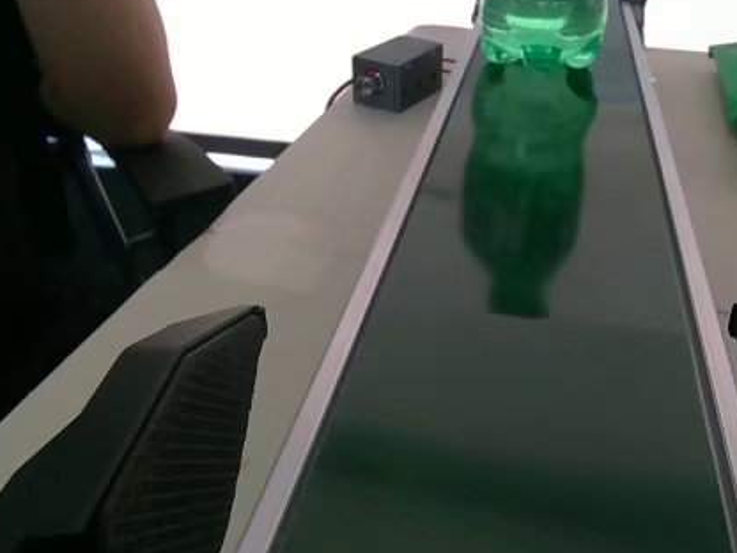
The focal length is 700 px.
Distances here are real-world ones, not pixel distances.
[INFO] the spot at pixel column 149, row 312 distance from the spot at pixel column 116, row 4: 0.312m
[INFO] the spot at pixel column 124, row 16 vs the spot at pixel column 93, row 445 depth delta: 0.468m
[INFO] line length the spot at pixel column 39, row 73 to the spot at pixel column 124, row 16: 0.085m
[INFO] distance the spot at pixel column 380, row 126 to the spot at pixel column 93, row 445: 0.422m
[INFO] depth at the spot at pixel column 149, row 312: 0.317m
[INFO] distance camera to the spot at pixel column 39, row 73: 0.561m
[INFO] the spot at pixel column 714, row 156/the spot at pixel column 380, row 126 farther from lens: the spot at pixel column 380, row 126
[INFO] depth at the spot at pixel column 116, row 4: 0.525m
